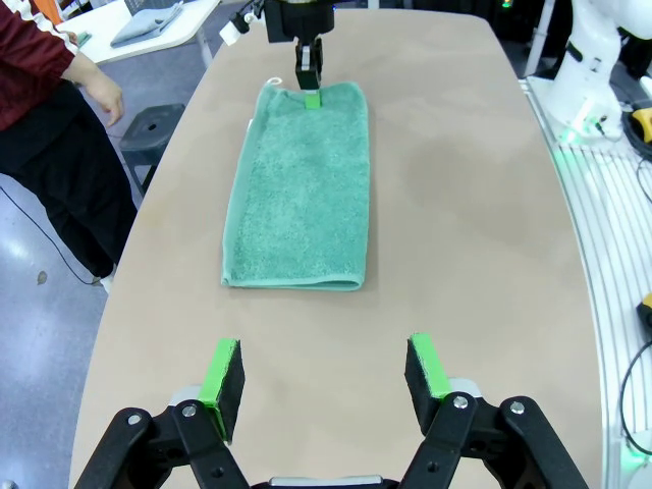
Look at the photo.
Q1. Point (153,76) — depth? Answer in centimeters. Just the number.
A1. 228.4

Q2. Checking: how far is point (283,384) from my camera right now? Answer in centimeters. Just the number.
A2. 35.4

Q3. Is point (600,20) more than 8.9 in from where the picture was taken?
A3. Yes.

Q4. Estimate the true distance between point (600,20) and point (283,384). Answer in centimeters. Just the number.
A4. 81.9

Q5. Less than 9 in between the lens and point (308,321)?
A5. No.

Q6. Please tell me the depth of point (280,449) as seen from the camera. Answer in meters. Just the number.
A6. 0.321

